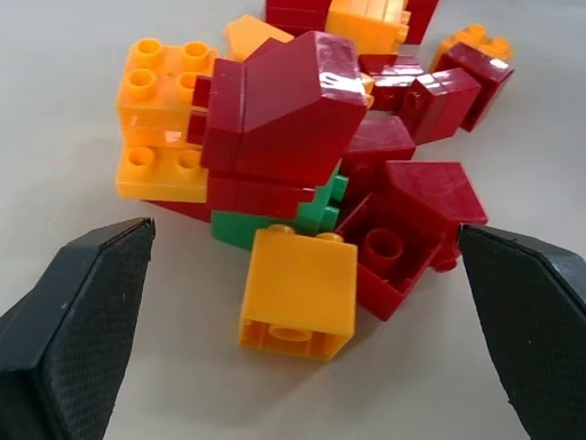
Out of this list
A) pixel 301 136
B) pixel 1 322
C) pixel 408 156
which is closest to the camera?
pixel 1 322

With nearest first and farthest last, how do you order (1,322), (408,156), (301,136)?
(1,322) < (301,136) < (408,156)

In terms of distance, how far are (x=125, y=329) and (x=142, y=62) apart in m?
0.103

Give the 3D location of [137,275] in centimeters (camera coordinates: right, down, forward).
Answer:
(-3.2, 1.1, 9.1)

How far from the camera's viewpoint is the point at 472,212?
0.151 meters

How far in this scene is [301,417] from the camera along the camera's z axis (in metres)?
0.134

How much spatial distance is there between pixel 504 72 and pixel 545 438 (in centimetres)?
18.1

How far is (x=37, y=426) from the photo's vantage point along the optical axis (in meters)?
0.059

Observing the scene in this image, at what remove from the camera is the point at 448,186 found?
15.8cm

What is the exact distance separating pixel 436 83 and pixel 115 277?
6.62 inches

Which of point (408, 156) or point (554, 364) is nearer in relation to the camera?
point (554, 364)

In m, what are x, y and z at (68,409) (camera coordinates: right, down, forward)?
(-0.031, 0.026, 0.061)

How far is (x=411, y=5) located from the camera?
250 mm

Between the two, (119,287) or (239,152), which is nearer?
(119,287)

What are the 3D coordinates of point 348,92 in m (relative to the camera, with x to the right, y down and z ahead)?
(0.013, -0.031, 0.110)

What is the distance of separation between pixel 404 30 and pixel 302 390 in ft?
0.594

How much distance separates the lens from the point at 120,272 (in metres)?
0.080

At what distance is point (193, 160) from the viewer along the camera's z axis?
15.0cm

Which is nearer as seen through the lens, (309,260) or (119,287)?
(119,287)

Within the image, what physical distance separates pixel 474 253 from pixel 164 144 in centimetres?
10.3

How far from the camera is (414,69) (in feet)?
0.710

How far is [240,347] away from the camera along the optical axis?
14.4 cm

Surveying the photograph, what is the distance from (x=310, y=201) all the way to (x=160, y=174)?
0.166ft
